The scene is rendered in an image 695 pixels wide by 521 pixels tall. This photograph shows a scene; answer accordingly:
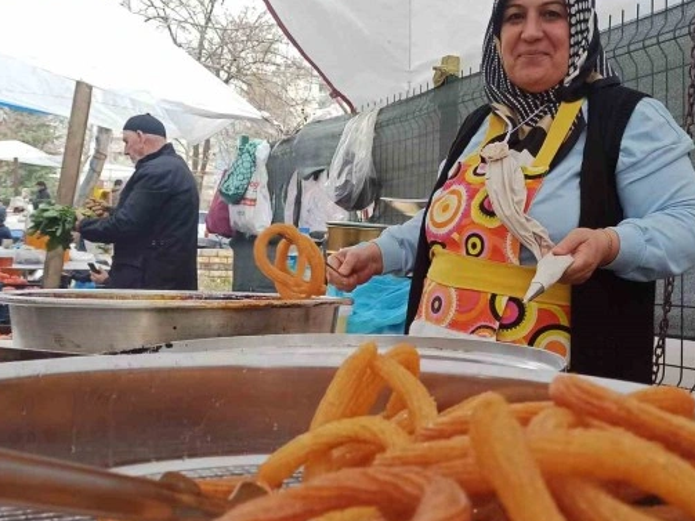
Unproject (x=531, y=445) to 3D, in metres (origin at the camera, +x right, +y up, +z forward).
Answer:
(0.10, -0.10, 0.45)

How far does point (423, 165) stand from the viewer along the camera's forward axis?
530cm

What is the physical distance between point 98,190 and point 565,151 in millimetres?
7332

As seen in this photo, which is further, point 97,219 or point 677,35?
point 97,219

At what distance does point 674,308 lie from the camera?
132 inches

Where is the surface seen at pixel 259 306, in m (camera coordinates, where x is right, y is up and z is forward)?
(-0.15, -0.08, 1.41)

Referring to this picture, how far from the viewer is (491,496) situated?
0.50 metres

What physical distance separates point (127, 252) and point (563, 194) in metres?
3.31

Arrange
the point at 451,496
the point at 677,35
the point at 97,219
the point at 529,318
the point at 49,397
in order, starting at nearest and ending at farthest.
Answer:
the point at 451,496 < the point at 49,397 < the point at 529,318 < the point at 677,35 < the point at 97,219

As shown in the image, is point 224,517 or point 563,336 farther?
point 563,336

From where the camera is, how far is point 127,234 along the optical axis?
4529 mm

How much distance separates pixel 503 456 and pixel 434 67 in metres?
4.34

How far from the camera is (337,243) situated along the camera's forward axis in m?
3.37

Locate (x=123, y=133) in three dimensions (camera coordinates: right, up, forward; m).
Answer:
(-1.33, 0.75, 5.07)

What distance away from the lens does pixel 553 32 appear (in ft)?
6.32

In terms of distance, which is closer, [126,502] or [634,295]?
[126,502]

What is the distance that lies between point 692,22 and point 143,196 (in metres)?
2.82

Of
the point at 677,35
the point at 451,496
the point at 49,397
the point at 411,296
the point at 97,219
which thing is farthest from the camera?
the point at 97,219

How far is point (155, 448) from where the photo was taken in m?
0.79

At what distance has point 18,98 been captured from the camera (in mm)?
7570

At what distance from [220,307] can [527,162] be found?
0.81 metres

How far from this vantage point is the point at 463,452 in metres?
0.49

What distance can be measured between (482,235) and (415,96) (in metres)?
3.46
